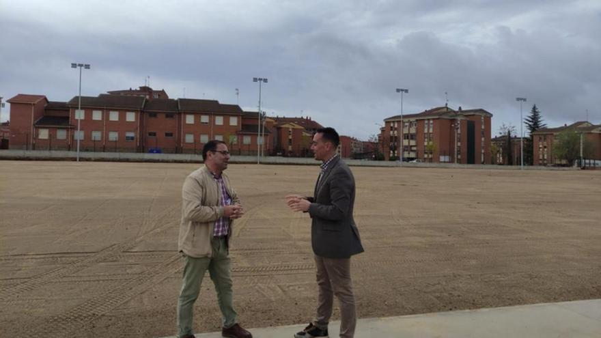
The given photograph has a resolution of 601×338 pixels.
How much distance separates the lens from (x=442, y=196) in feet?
63.5

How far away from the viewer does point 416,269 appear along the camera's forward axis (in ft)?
23.8

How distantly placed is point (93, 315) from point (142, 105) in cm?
6980

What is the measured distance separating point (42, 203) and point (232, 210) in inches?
497

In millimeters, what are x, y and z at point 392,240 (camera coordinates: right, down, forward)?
(1981, 1532, 9703)

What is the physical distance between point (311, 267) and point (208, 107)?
226 ft

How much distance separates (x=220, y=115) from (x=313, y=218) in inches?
2784

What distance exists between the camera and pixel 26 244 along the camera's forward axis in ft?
27.8

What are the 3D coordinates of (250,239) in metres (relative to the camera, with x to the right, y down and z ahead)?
(-1.05, 1.47, 9.41)

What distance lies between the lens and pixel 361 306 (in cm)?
541

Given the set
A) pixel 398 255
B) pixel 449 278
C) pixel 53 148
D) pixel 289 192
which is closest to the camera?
pixel 449 278

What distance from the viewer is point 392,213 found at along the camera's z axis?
45.2ft

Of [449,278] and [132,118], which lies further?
[132,118]

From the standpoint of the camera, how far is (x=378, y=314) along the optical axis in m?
5.13

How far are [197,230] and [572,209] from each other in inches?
619

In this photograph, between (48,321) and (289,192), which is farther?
(289,192)

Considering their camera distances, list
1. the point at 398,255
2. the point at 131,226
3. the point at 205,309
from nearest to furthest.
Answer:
1. the point at 205,309
2. the point at 398,255
3. the point at 131,226

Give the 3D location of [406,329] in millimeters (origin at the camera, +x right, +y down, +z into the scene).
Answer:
(1035, 1564, 4383)

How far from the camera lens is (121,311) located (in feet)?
16.7

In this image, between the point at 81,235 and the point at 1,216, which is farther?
the point at 1,216

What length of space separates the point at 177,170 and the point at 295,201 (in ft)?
105

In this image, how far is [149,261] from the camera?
7445 millimetres

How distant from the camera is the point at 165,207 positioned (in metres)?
13.9
